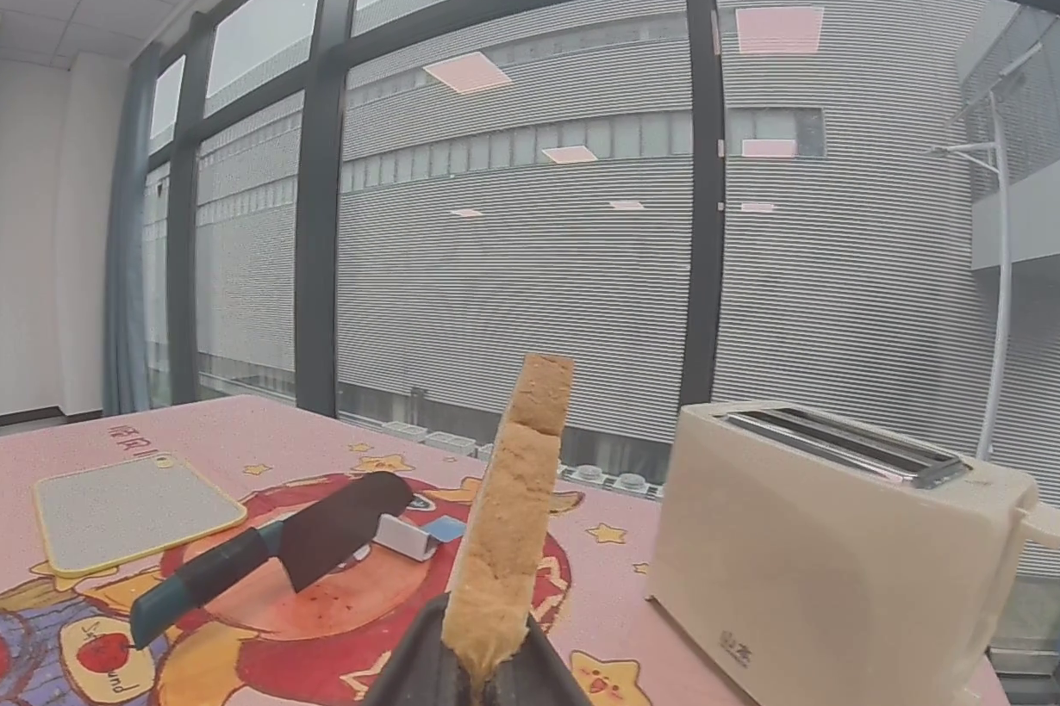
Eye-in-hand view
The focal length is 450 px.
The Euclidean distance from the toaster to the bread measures 0.20 m.
